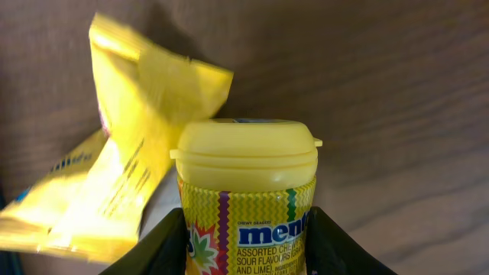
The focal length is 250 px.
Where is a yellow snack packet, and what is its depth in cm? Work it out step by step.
Location: (131, 168)
Edges: (65, 256), (164, 49)
Span in the image = sqrt((164 - 65)^2 + (256 - 49)^2) = 229 px
True span ≈ 10.9 cm
Distance from the camera = focal length * true span / span in the image = 250 * 10.9 / 229 = 11.9 cm
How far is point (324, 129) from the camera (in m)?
0.127
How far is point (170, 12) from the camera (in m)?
0.129
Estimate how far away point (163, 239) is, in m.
0.069
